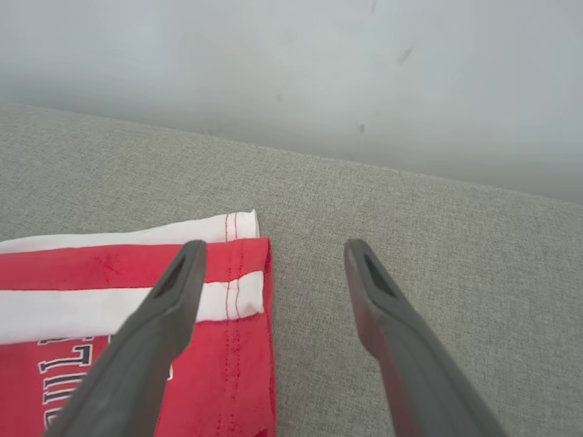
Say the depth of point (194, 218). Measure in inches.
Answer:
around 8.5in
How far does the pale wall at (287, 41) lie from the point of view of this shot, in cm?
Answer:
around 29.3cm
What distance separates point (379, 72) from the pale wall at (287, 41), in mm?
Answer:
around 81mm
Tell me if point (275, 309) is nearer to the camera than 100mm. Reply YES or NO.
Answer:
NO
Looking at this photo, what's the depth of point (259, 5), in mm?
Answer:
around 274mm
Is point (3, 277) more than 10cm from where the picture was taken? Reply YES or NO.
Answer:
YES
